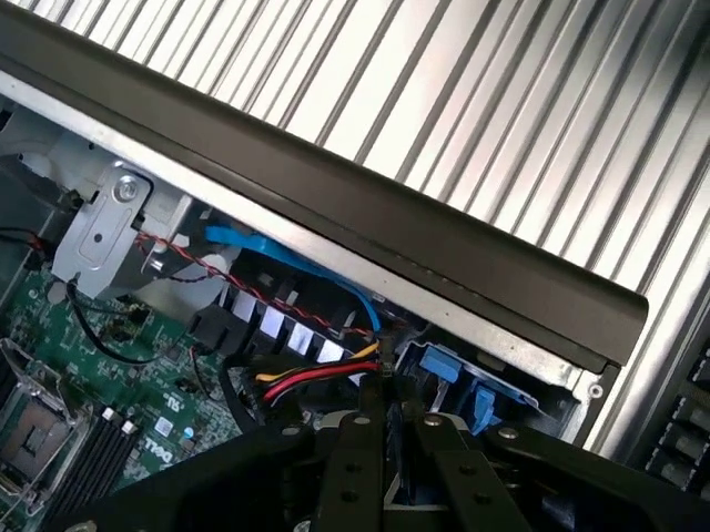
Input: depth of pixel (x=336, y=265)
Tell me briefly.
Output: The distance between the lens and pixel (x=336, y=265) is 7.4 inches.
Input: Distance from camera to pixel (x=275, y=238): does it exceed 17 inches? True or false?
Output: false
Input: I want to know how far pixel (x=142, y=45) is from the camera. Tell me briefly.
Output: The z-distance from the camera to pixel (x=142, y=45) is 16.9 inches.
